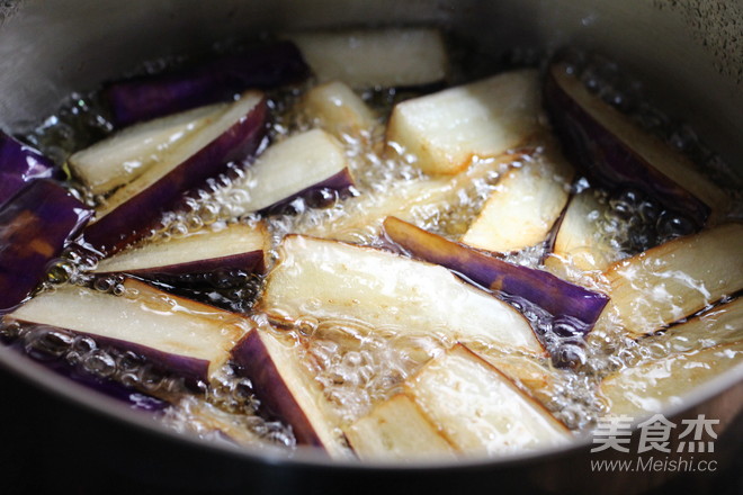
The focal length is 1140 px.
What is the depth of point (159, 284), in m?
0.269
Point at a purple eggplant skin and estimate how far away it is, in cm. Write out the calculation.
Location: (501, 273)
Endpoints: (384, 228), (600, 314)
Apparent size = √((600 − 384)² + (314 − 228)²) = 232 px
Real size ≈ 5.4 cm
Depth = focal length × real size ÷ apparent size = 1140 × 5.4 ÷ 232 = 26.5 cm
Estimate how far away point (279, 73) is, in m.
0.321
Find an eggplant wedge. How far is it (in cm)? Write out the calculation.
Location: (386, 294)
Endpoints: (274, 269), (530, 327)
Apparent size = √((530 − 274)² + (327 − 269)²) = 262 px
Real size ≈ 6.0 cm
Depth = focal length × real size ÷ apparent size = 1140 × 6.0 ÷ 262 = 26.1 cm
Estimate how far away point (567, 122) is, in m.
0.304
